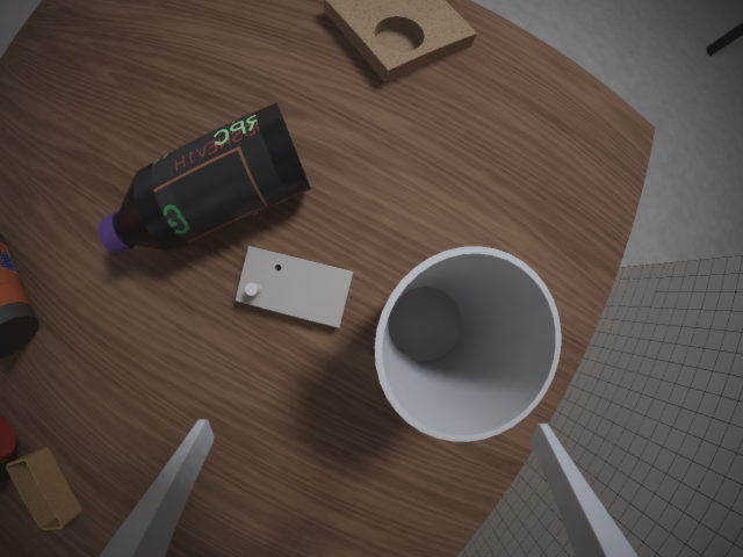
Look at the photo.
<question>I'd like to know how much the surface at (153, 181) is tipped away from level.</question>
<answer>roughly 9°</answer>
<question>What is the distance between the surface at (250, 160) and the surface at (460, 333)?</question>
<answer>roughly 181 millimeters</answer>
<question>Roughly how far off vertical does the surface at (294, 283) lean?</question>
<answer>roughly 90°</answer>
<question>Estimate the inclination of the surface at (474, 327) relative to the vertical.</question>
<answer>roughly 7°</answer>
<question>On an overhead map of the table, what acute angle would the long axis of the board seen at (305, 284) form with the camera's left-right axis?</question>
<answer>roughly 14°</answer>
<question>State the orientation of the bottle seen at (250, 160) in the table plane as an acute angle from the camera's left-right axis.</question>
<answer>roughly 22°</answer>
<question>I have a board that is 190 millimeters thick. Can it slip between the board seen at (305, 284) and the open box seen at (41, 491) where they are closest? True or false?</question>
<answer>true</answer>
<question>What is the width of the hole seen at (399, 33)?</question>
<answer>roughly 40 millimeters</answer>
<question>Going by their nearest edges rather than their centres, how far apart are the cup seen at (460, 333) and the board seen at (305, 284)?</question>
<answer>roughly 27 millimeters</answer>
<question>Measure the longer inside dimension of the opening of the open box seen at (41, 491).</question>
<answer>roughly 73 millimeters</answer>
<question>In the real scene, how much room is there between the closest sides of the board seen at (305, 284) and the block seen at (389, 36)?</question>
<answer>roughly 153 millimeters</answer>
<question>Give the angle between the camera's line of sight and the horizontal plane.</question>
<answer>roughly 87°</answer>
